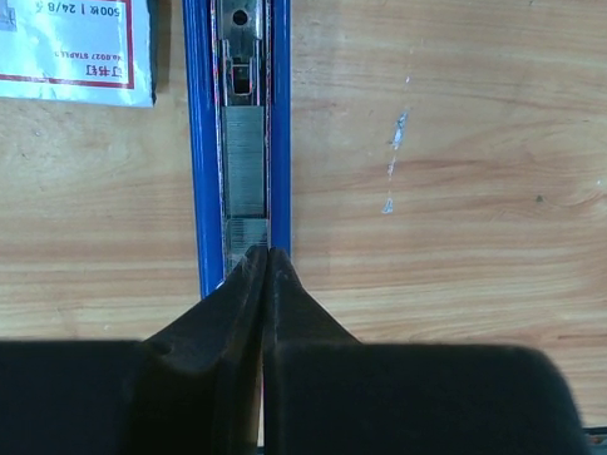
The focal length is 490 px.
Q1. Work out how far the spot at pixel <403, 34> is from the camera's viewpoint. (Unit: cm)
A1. Maybe 16.0 cm.

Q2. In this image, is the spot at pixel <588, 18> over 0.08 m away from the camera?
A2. yes

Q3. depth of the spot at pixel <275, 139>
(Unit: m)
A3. Approximately 0.148 m.

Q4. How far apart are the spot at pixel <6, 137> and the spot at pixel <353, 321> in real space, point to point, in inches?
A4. Approximately 6.2 in.

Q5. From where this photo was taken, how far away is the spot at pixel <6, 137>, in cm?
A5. That's 15.9 cm.

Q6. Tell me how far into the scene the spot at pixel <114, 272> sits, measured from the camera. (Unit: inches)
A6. Somewhere near 7.6 in.

